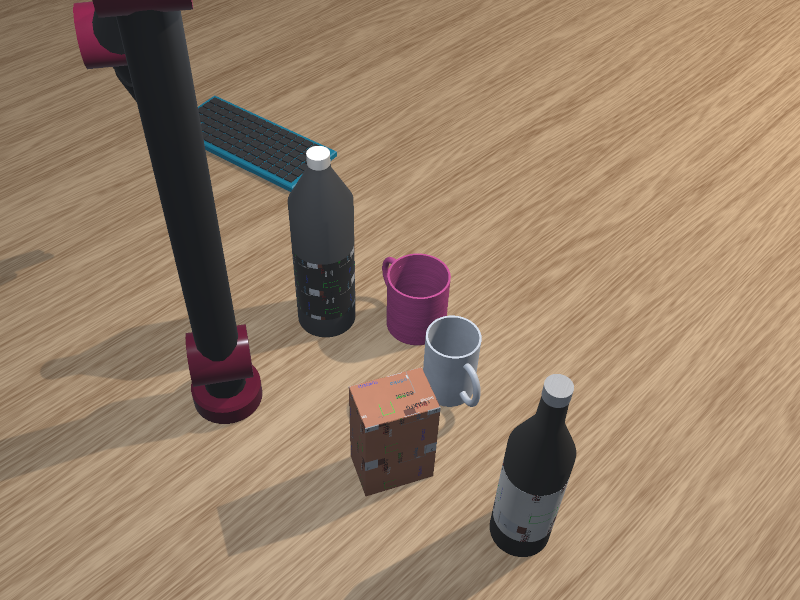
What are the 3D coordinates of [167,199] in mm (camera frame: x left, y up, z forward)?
(242, 104, 881)

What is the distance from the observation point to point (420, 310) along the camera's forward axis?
1.210 m

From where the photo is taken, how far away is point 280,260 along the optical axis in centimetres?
138.0

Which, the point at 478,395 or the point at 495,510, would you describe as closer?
the point at 495,510

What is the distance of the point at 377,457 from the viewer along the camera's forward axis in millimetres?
1034

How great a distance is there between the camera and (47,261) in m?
1.364

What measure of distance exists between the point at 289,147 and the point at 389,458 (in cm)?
72.5

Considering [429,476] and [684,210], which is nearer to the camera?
[429,476]

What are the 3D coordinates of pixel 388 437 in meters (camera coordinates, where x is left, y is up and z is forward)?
(0.014, -0.164, 1.010)

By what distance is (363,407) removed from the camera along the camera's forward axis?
0.999 metres

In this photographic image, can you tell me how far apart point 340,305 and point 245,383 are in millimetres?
177

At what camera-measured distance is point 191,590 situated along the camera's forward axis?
3.295 ft

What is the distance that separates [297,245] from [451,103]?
0.672 meters

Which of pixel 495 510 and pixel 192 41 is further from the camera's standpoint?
pixel 192 41

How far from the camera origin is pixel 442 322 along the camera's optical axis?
3.823 ft

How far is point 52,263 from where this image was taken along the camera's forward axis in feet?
4.467

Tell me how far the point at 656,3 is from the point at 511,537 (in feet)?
4.780

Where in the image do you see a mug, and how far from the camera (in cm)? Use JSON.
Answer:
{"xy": [415, 282], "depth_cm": 129.4}
